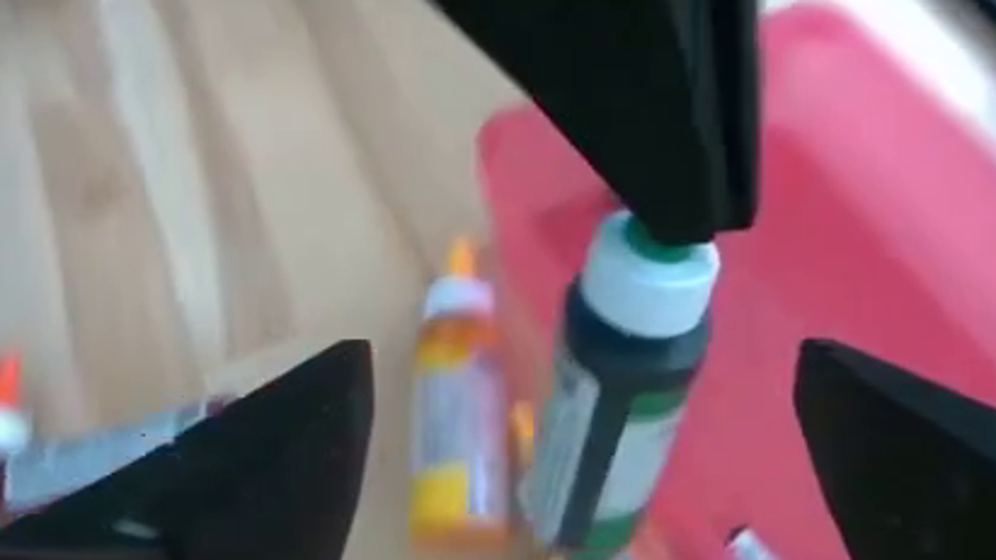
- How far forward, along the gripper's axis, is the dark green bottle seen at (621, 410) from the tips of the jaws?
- 6.8 cm from the fingertips.
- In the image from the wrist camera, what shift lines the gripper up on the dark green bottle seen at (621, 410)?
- 1.1 cm to the right and 4.7 cm down.
